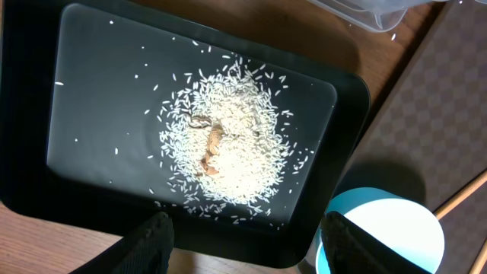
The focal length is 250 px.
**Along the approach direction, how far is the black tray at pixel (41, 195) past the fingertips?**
108 millimeters.

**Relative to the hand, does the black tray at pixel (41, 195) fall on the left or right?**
Left.

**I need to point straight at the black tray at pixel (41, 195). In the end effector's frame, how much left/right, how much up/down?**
Left 188 millimeters and down 75 millimeters.

